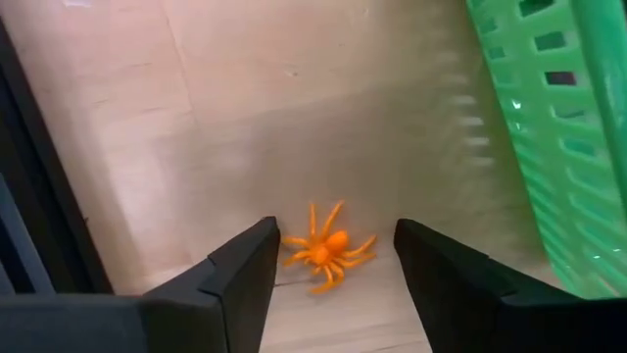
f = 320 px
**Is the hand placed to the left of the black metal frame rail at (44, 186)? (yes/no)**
no

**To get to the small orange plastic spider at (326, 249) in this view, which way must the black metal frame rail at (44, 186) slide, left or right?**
right

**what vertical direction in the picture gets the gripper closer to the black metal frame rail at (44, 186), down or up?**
up

